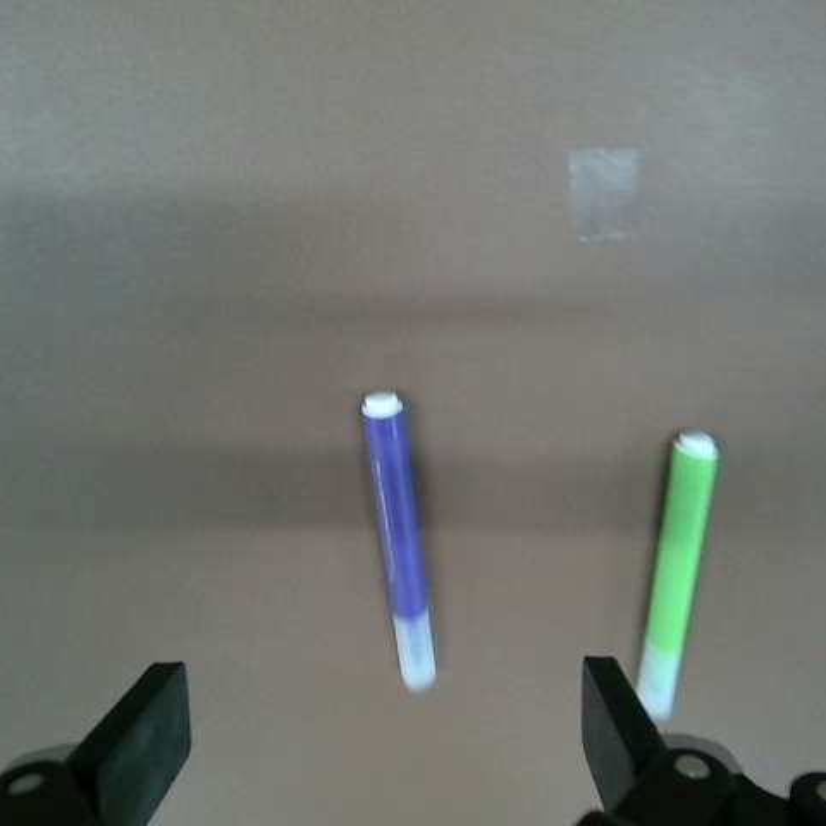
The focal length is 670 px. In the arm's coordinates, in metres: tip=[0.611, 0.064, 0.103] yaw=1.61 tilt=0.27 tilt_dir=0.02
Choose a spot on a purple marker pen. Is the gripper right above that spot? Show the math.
Purple marker pen: pixel (384, 420)
Where the gripper would land: (404, 487)
Error right in the image ≈ -0.006 m
Error up in the image ≈ 0.028 m
Image right, in the arm's axes = (cos(yaw), sin(yaw)) = (cos(1.61), sin(1.61)) = (-0.039, 0.999)
Image up, in the arm's axes = (-sin(yaw), cos(yaw)) = (-0.999, -0.039)
Move = error right × image right + error up × image up = -0.006 × (-0.039, 0.999) + 0.028 × (-0.999, -0.039) = (-0.028, -0.007) m
Target = tip + move = (0.611, 0.064) + (-0.028, -0.007) = (0.583, 0.057) m
Length of the move = √((-0.028)² + (-0.007)²) = 0.029 m
Lined up (within 0.02 m)? 0.029 ≥ 0.02, so no
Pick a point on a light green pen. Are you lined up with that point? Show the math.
Light green pen: pixel (694, 456)
Where the gripper would land: (404, 487)
Error right in the image ≈ 0.113 m
Error up in the image ≈ 0.012 m
Image right, in the arm's axes = (cos(yaw), sin(yaw)) = (cos(1.61), sin(1.61)) = (-0.039, 0.999)
Image up, in the arm's axes = (-sin(yaw), cos(yaw)) = (-0.999, -0.039)
Move = error right × image right + error up × image up = 0.113 × (-0.039, 0.999) + 0.012 × (-0.999, -0.039) = (-0.016, 0.112) m
Target = tip + move = (0.611, 0.064) + (-0.016, 0.112) = (0.595, 0.176) m
Length of the move = √((-0.016)² + 0.112²) = 0.113 m
Lined up (within 0.02 m)? 0.113 ≥ 0.02, so no
